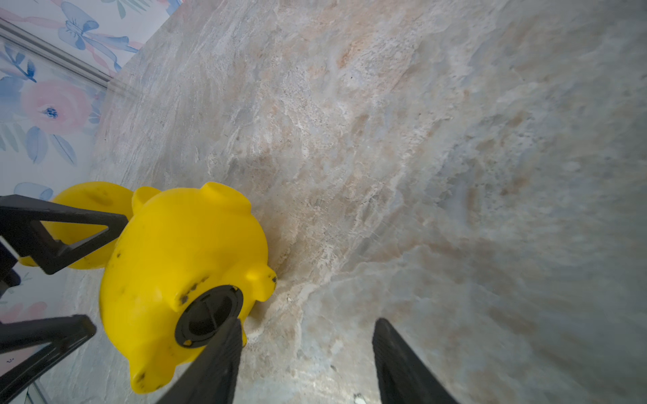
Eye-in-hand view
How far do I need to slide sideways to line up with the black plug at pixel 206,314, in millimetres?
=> 63 to the left
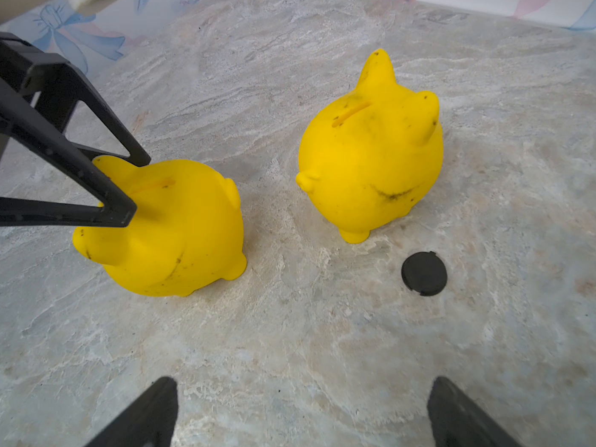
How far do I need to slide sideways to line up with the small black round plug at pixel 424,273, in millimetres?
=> 97 to the right
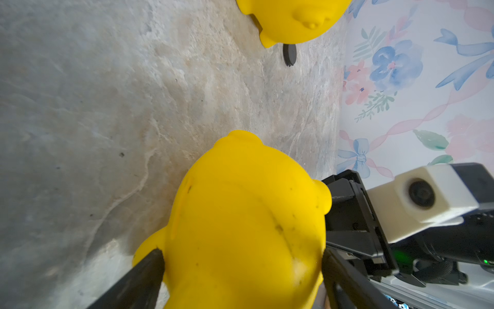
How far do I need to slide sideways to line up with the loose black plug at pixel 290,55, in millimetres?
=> 68 to the right
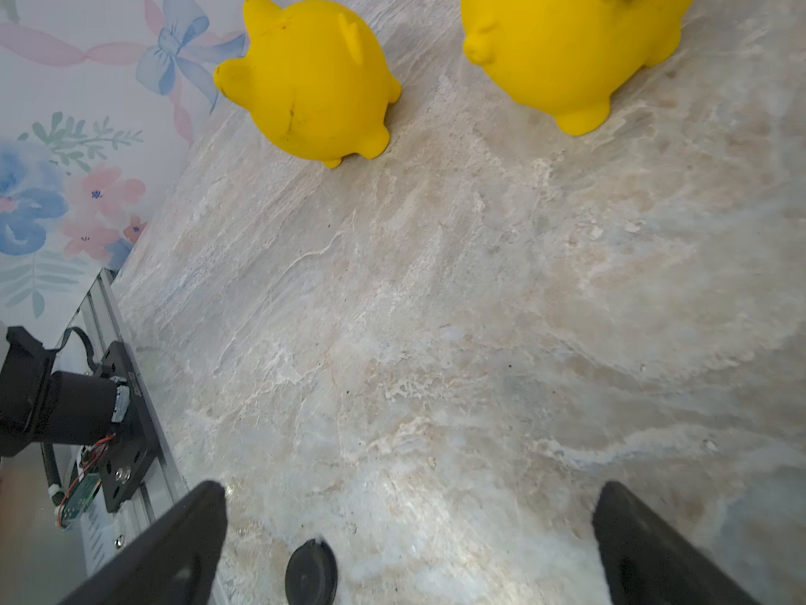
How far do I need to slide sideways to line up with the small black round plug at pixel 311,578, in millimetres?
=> 57 to the left
